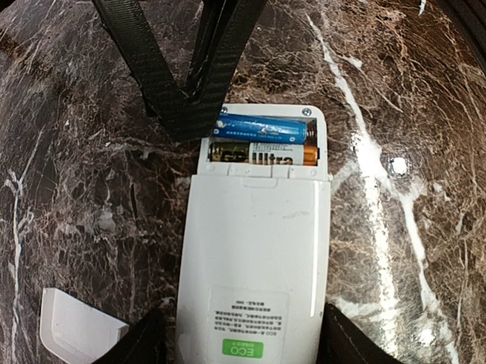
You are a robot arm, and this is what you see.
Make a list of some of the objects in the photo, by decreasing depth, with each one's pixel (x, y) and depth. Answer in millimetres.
1. white plastic battery cover: [76, 332], 107 mm
2. blue battery: [234, 127], 105 mm
3. white plastic battery cover: [254, 258], 89 mm

